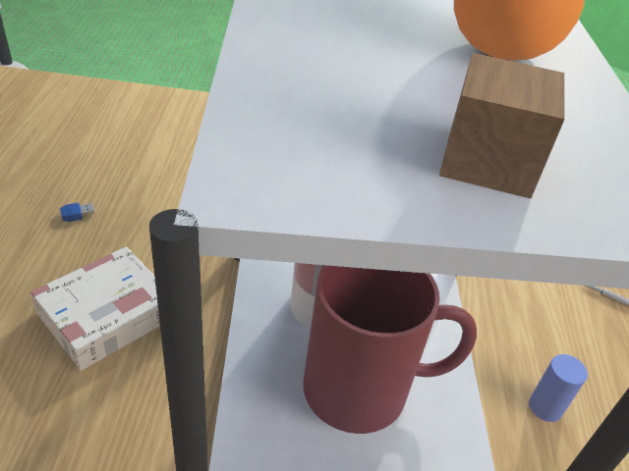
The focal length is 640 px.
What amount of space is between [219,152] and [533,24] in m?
0.16

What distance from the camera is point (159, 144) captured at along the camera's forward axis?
710 millimetres

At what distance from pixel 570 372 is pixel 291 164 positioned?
1.064 feet

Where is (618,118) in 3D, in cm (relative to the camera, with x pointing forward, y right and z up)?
(28.9, 13.8, 5.3)

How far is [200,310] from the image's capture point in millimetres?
236

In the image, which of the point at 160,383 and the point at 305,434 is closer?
the point at 305,434

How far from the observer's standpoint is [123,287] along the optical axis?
1.696 feet

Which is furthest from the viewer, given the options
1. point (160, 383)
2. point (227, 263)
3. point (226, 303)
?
point (227, 263)

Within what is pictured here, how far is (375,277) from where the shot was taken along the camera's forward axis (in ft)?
1.49

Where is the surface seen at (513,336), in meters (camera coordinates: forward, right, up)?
(0.553, 0.173, -0.088)

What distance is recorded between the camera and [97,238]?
59.2cm

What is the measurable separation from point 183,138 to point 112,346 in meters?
0.30

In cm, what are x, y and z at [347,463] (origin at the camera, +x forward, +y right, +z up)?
(43.8, 2.3, -15.7)

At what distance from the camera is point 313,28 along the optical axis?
1.072 ft

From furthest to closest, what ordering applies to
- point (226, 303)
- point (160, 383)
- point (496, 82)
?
point (226, 303) → point (160, 383) → point (496, 82)

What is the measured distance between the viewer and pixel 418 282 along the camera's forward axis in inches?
17.08

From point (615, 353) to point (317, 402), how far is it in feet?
0.91

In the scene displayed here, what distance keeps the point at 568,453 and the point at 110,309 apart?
0.37 metres

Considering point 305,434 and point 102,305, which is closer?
point 305,434

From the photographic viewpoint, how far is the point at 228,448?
43.7 centimetres

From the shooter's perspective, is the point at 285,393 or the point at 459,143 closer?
the point at 459,143

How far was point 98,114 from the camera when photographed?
0.74m

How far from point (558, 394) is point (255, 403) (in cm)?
22.4
